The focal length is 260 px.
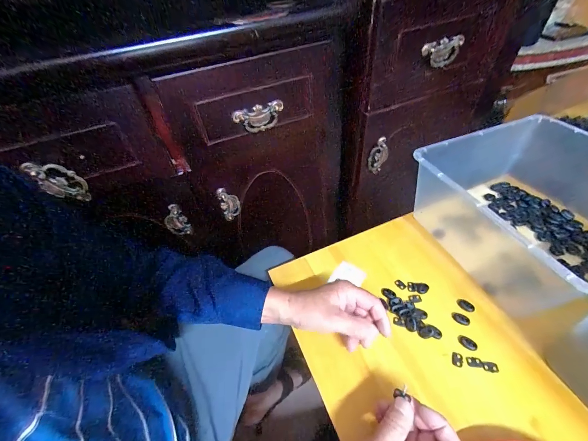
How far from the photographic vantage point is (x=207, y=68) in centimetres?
38.1

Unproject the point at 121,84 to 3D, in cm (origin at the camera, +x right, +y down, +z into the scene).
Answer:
(-23.4, -18.4, 35.7)

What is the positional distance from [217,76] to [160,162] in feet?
0.605

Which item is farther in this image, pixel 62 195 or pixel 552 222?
pixel 552 222

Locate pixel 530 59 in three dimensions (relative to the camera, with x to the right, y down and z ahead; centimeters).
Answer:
(85.6, -58.3, 95.4)

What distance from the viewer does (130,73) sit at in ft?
1.151

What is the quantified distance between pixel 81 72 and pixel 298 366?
29.68 inches

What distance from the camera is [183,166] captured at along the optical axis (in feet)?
1.630

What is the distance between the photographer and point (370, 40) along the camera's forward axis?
43.5cm

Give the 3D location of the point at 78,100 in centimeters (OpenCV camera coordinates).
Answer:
(-28.2, -15.7, 34.5)

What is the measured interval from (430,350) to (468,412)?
0.250 feet

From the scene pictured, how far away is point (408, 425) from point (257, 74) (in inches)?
19.36

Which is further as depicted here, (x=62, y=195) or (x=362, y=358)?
(x=62, y=195)

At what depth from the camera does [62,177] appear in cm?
40.4

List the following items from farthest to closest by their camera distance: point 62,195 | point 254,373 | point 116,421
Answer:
point 254,373, point 62,195, point 116,421

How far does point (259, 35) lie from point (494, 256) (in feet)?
1.716

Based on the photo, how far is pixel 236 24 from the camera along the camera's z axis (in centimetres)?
34.9

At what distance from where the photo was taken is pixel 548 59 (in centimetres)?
96.1

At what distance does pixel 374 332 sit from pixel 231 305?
20.9 centimetres

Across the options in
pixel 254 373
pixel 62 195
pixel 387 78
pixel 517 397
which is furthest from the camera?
pixel 254 373

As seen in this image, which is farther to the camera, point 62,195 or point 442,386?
point 62,195

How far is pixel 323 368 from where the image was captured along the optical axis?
0.369 m

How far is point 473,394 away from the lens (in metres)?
0.340
